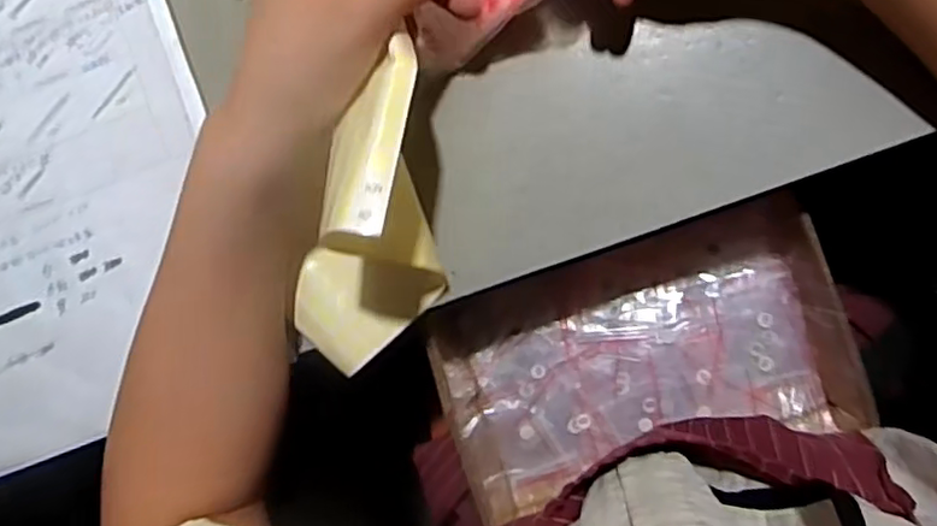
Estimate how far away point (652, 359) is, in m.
0.458
